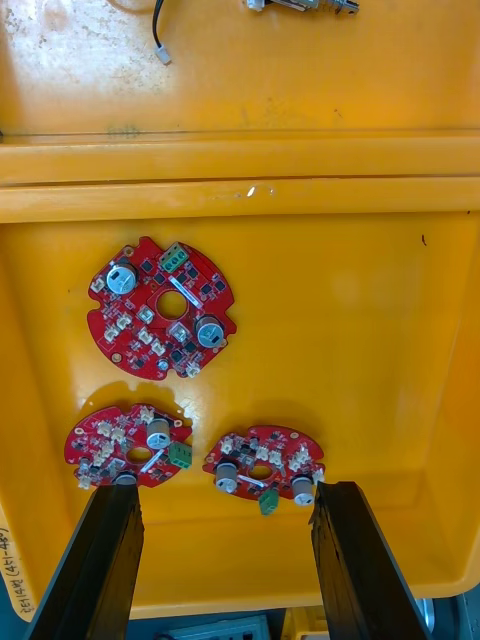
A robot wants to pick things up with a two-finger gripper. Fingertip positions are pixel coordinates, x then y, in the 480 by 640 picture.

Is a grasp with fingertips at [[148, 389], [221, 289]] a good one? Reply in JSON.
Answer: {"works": true}

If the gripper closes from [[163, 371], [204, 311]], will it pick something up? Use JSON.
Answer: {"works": false, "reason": "too_narrow"}

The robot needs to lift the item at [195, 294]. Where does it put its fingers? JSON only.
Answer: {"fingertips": [[77, 324], [176, 229]]}

